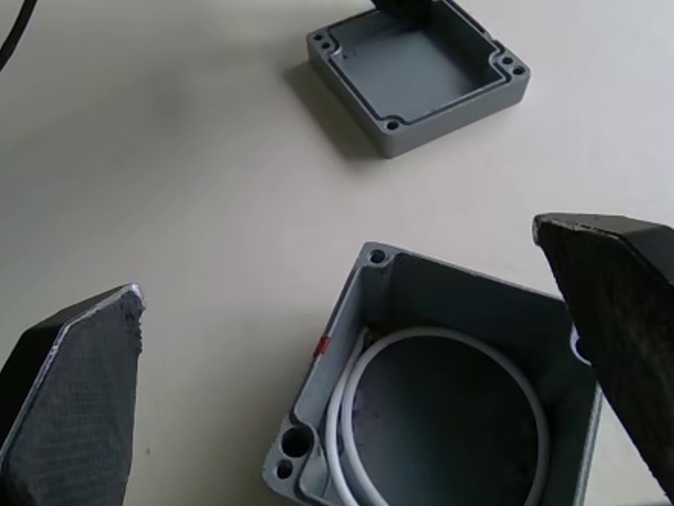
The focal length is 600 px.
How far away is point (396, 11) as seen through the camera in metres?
0.290

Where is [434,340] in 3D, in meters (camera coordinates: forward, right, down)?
(0.204, 0.032, 0.029)

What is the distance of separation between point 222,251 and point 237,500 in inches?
3.71

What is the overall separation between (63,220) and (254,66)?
0.121 meters

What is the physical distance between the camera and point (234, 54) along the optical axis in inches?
11.87

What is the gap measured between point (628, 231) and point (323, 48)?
0.749 feet

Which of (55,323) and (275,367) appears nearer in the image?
(55,323)

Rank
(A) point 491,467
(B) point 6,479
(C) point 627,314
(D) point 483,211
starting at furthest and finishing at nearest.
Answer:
(D) point 483,211, (A) point 491,467, (C) point 627,314, (B) point 6,479

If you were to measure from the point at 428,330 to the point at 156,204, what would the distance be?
12.6cm

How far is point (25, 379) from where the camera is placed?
6.7cm

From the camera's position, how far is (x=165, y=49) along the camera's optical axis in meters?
0.304

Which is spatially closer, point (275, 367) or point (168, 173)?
point (275, 367)

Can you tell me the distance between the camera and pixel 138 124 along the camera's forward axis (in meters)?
0.275

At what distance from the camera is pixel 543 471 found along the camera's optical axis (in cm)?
18.2

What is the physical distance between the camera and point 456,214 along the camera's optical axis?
24.3cm

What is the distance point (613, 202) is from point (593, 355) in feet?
0.570

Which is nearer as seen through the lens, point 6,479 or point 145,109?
point 6,479

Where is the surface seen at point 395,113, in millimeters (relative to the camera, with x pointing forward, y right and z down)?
(269, 26, -62)

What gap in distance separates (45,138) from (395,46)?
176 millimetres

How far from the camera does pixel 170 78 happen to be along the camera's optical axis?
29.2 cm

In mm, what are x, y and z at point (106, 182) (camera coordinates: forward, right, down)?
(256, -102, -31)

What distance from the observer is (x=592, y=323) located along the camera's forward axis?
0.091 metres

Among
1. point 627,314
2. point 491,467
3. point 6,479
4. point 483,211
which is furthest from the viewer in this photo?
point 483,211
